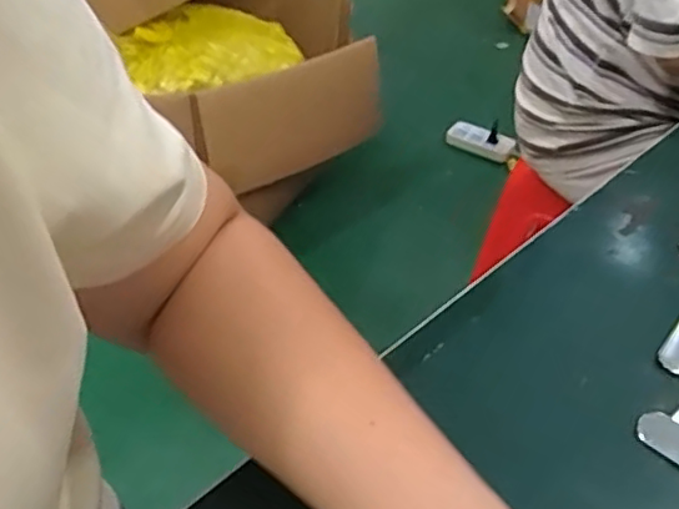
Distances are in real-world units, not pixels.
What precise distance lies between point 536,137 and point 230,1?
87.0 cm

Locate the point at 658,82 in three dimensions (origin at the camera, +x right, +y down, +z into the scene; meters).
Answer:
(0.339, -0.182, 0.750)

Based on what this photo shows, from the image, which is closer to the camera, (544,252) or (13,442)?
(13,442)

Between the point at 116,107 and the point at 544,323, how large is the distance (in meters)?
0.257

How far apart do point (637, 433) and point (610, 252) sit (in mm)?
129

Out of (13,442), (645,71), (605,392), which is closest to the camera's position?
(13,442)

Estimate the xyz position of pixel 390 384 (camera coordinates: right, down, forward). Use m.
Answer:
(0.020, 0.051, 0.276)

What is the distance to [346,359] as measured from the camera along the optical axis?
11.09 inches

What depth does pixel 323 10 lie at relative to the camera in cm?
147.6

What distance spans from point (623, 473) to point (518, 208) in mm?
656

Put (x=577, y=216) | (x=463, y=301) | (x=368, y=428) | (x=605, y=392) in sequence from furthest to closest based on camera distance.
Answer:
(x=577, y=216), (x=463, y=301), (x=605, y=392), (x=368, y=428)

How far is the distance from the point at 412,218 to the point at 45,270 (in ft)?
4.273

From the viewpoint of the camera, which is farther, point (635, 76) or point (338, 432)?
point (635, 76)

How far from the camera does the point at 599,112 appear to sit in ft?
2.615

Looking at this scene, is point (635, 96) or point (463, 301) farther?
point (635, 96)

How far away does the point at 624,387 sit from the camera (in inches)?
14.06

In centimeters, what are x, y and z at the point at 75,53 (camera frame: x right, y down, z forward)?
(-8.2, -6.3, 22.1)

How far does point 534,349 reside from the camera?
1.241 ft

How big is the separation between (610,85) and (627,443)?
1.822ft

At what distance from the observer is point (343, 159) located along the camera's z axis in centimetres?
151.2

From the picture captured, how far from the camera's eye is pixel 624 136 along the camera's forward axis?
2.536ft

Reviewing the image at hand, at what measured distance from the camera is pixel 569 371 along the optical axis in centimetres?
36.7

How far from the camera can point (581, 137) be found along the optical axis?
2.663 feet
